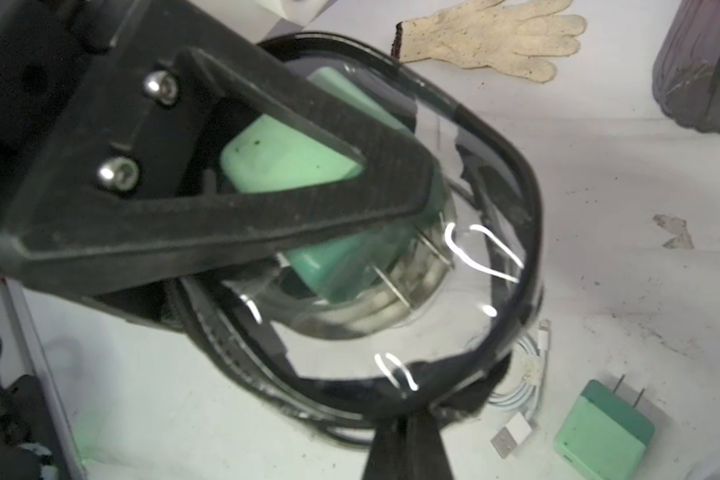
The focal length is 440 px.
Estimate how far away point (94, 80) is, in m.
0.095
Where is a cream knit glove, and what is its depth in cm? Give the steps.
Location: (476, 35)
Endpoints: (425, 17), (577, 39)
Apparent size = √((577 - 425)² + (39 - 17)²) = 154 px
Actual size ≈ 18.5 cm
Depth = focal length · actual size / apparent size = 440 · 18.5 / 154 = 52.9 cm
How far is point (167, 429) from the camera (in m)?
0.351
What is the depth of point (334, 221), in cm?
9.0
